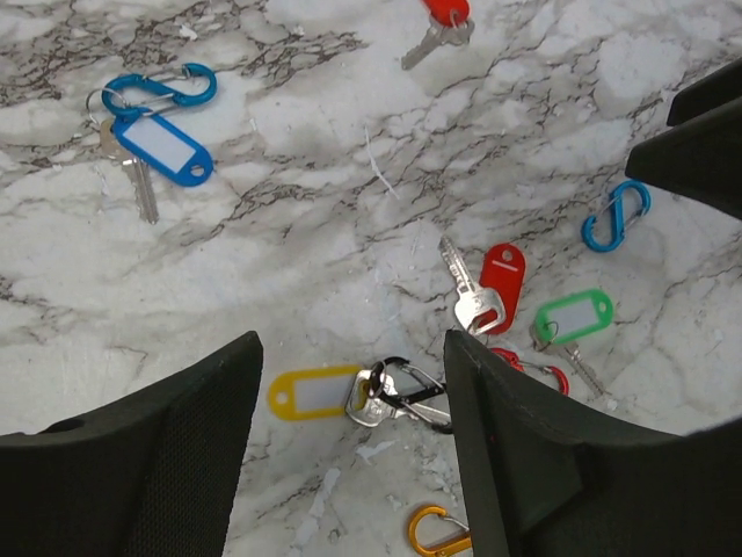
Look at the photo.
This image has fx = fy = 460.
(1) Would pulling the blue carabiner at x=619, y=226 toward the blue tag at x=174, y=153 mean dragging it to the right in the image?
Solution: No.
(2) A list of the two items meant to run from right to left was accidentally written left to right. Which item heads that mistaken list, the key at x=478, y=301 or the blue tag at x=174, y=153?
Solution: The blue tag.
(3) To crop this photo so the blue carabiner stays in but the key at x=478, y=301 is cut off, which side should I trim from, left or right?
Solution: Left.
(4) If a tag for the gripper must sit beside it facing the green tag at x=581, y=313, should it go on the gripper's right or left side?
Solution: Right.
